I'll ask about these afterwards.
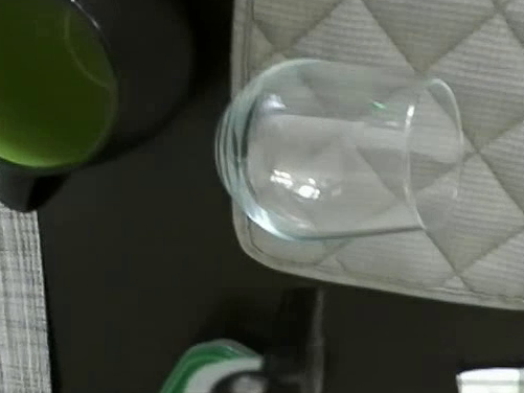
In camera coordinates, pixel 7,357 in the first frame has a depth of 55.0 centimeters.
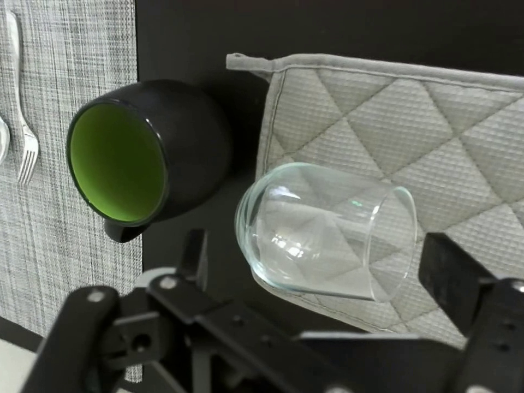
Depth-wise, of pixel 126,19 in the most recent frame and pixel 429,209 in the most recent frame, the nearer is pixel 429,209 in the most recent frame.
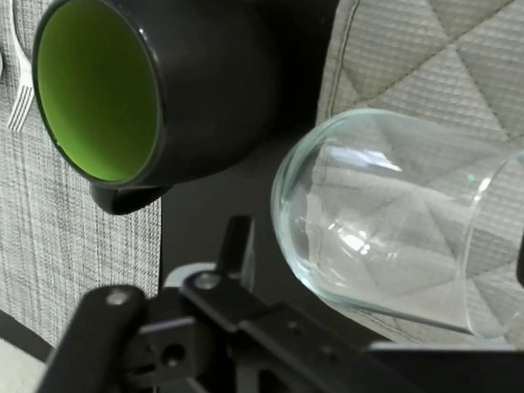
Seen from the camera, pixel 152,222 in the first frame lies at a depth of 48.5 centimeters.
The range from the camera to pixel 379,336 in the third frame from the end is 47.3 centimeters.
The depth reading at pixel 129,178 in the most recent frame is 22.6 centimeters.
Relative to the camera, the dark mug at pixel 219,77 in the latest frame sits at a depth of 22.4 centimeters.
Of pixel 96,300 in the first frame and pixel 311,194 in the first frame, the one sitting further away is pixel 96,300 in the first frame.
